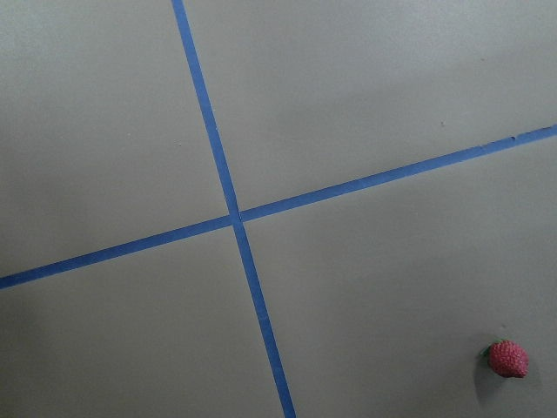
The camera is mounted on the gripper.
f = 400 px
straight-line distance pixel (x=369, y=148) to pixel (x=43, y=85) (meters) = 0.302
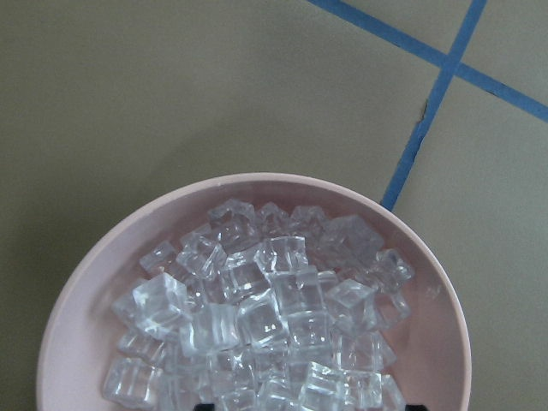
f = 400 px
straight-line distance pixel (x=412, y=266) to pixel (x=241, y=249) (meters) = 0.092
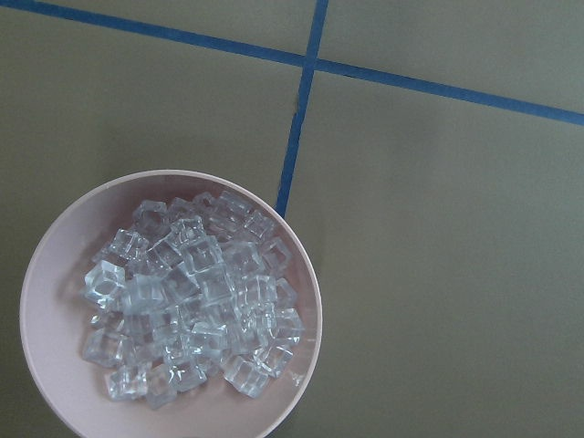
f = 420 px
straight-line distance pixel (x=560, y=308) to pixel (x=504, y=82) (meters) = 0.211
